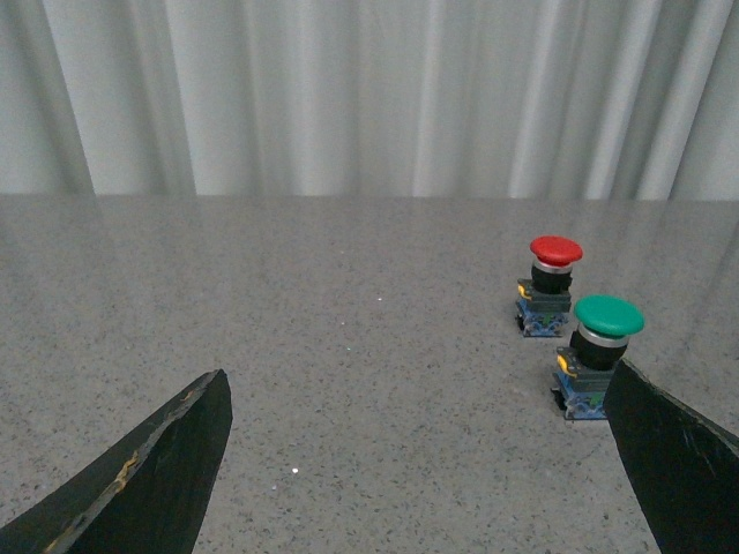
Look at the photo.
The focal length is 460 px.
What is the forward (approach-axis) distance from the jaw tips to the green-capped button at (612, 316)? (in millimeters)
142 mm
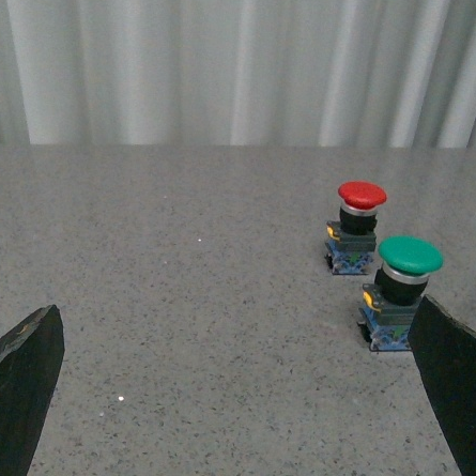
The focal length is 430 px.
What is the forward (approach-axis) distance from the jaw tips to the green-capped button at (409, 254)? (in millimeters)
144 mm
